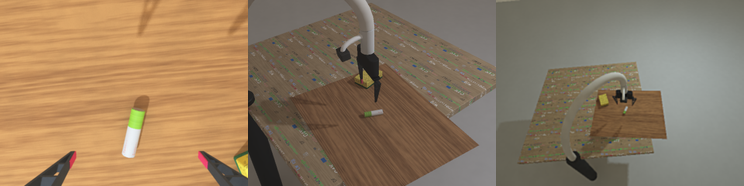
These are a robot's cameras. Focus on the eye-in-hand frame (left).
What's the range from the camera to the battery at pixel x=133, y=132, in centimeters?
about 26.3 centimeters
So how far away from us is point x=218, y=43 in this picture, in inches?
about 10.4 inches
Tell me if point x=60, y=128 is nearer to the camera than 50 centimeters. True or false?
true
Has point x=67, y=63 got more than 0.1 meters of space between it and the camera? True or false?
true
